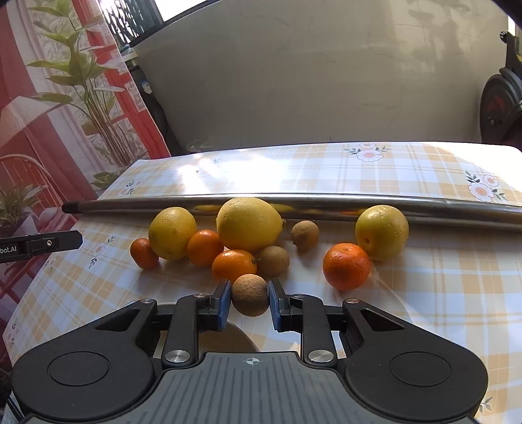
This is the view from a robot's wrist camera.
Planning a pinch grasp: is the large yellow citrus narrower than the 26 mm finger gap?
No.
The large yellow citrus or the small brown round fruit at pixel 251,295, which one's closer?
The small brown round fruit.
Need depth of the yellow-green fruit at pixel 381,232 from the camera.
171 mm.
